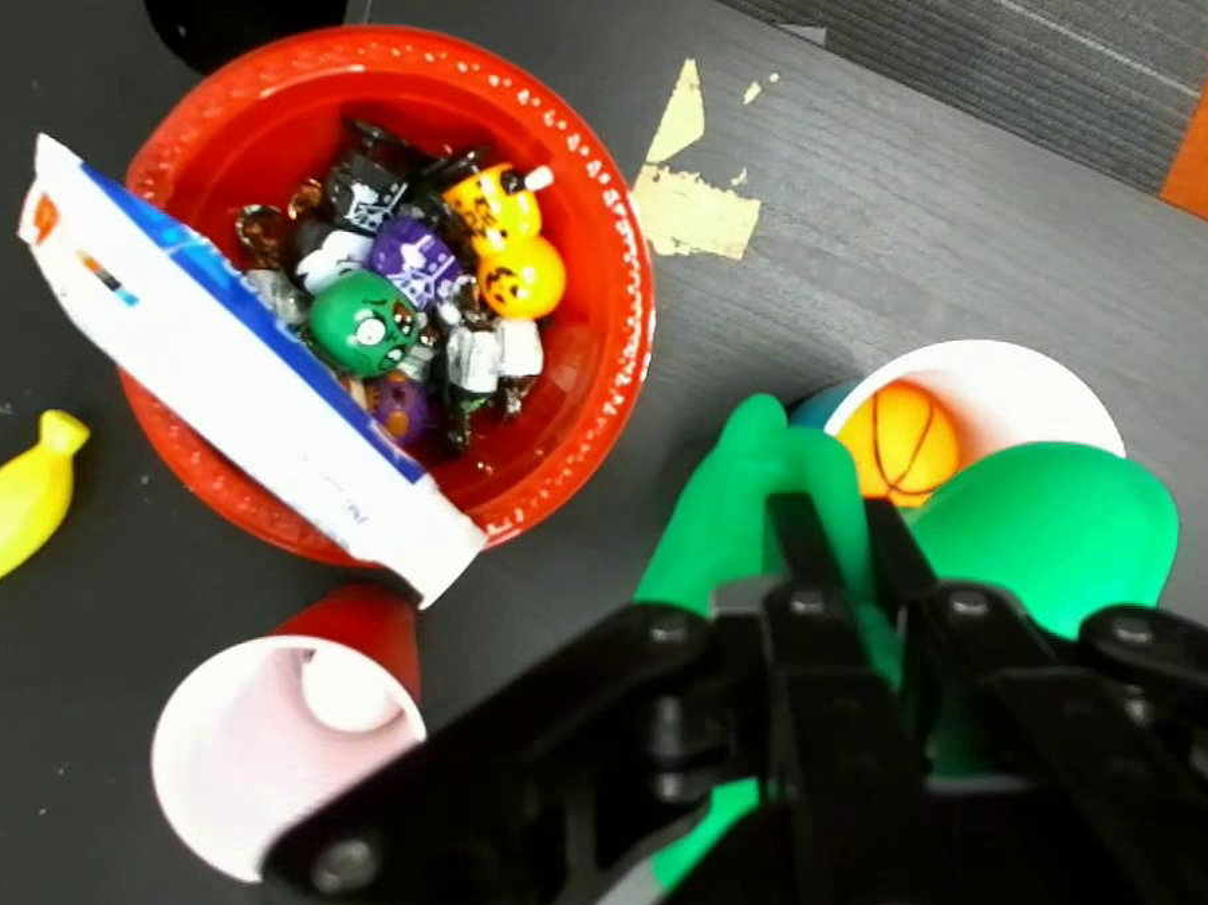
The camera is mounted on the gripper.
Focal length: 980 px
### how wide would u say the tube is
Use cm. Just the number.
4.3

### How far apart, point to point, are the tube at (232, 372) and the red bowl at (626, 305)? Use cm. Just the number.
12.6

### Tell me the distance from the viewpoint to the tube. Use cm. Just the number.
29.6

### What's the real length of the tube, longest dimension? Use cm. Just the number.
17.6

